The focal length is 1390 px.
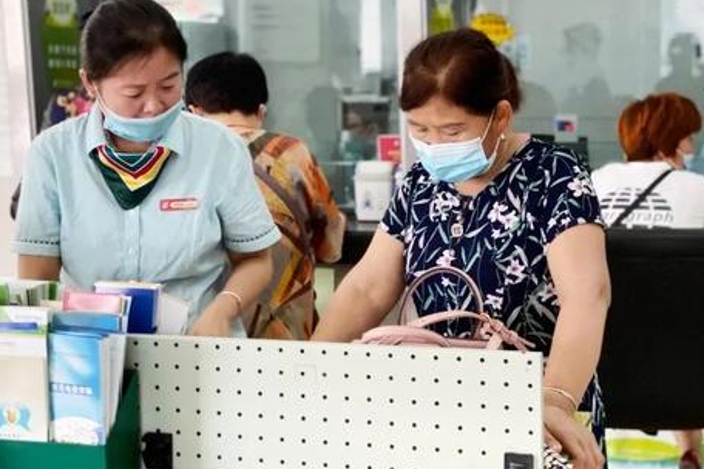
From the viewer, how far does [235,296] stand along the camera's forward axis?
9.45 ft

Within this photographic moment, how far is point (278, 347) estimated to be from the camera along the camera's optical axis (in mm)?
2176

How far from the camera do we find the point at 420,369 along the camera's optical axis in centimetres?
210

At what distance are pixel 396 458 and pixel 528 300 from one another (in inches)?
20.3

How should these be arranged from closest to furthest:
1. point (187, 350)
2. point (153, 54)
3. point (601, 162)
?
point (187, 350), point (153, 54), point (601, 162)

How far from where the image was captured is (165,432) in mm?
2257

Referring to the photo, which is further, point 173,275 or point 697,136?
point 697,136

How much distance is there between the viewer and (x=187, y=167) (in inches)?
113

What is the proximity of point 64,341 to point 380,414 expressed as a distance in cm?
51

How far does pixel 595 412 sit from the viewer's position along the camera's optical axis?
8.59ft

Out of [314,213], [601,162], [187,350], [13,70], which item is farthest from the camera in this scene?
[601,162]

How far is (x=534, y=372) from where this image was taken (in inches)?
80.8

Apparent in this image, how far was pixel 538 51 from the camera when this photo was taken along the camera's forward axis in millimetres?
6307

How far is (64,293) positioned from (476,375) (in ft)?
2.37

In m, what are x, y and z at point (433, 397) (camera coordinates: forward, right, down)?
(2.10, 0.12, 0.25)

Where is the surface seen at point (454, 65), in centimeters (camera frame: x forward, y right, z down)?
(246, 18, -30)

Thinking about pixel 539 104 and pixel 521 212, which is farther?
pixel 539 104

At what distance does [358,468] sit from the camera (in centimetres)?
215

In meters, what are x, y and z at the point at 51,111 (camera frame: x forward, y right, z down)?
(5.11, -1.11, -0.46)

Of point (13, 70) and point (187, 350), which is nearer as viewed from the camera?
point (187, 350)

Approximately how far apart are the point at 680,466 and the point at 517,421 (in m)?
2.94

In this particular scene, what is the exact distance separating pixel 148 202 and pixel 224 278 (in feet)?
0.94

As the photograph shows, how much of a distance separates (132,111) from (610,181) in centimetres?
229
